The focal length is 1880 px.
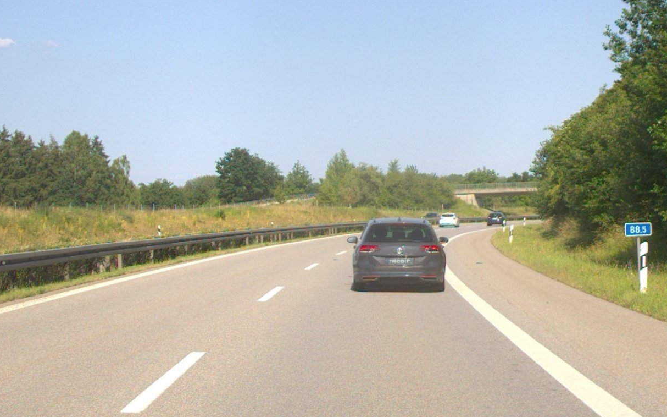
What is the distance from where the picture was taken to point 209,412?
13962 mm

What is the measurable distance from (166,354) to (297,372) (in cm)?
244

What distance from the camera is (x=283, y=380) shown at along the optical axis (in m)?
16.6

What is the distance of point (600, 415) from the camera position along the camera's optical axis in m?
13.9

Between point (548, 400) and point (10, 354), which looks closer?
point (548, 400)

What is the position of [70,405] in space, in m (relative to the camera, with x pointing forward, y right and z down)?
(14.42, -2.01, 1.49)

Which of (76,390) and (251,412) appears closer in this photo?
(251,412)

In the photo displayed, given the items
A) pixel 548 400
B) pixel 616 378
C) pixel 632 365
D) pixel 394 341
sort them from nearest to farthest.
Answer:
1. pixel 548 400
2. pixel 616 378
3. pixel 632 365
4. pixel 394 341

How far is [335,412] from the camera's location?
14.1 metres

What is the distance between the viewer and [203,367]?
17.8m

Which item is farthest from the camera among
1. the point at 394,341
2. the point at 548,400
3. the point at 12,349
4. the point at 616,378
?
the point at 394,341

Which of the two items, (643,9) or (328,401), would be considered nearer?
(328,401)

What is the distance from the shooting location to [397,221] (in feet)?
113

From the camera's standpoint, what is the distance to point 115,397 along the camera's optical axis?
15.0 m

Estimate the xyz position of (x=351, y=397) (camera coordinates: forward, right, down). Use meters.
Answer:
(15.13, 0.15, 1.51)

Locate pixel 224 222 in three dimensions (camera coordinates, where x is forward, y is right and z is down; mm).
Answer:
(69183, -3989, 521)

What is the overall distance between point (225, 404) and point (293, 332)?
8.33 meters

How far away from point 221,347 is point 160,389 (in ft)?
15.5

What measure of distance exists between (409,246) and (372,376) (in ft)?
55.9

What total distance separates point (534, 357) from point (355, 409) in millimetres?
5264

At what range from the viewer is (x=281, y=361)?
18678 millimetres

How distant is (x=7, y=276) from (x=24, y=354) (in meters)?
13.7

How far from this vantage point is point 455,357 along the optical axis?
19139 millimetres
